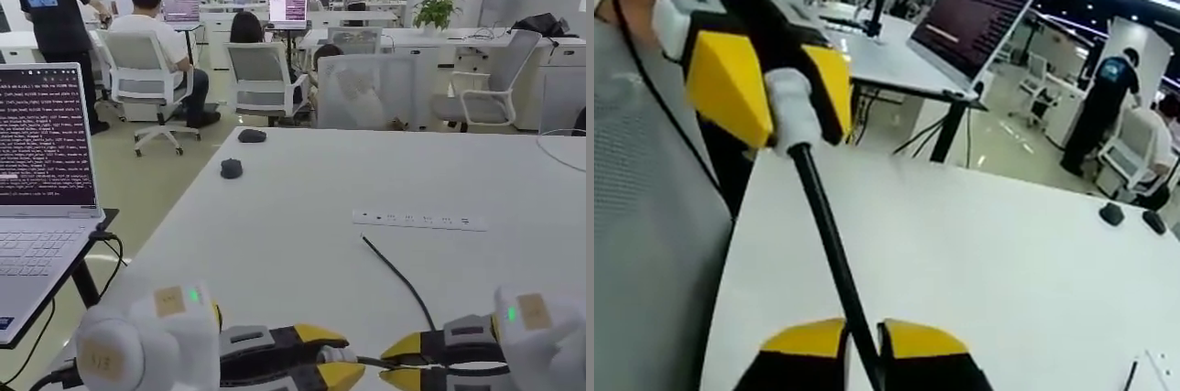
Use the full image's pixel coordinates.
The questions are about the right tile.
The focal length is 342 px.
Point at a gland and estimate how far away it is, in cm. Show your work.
Pixel: (791, 106)
Edge pixels: (772, 113), (813, 107)
Span in the image = √((813 - 772)² + (113 - 107)²) = 41 px
Real span ≈ 1.5 cm
Distance from the camera = focal length × real span / span in the image = 342 × 1.5 / 41 = 12.5 cm
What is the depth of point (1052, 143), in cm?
398.1
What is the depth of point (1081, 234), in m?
0.584
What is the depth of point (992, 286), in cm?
40.0
